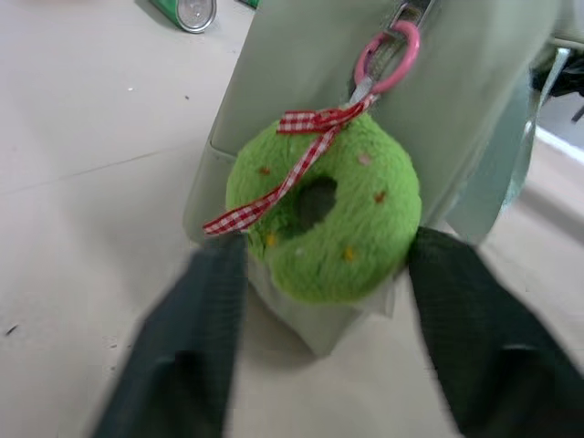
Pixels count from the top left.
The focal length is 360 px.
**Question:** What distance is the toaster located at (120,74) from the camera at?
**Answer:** There isn't a toaster in this view.

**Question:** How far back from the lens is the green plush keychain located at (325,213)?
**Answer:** It's 10.6cm away.

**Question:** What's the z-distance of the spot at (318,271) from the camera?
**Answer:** Approximately 9.5cm.

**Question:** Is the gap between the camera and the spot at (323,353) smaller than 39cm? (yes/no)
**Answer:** Yes.

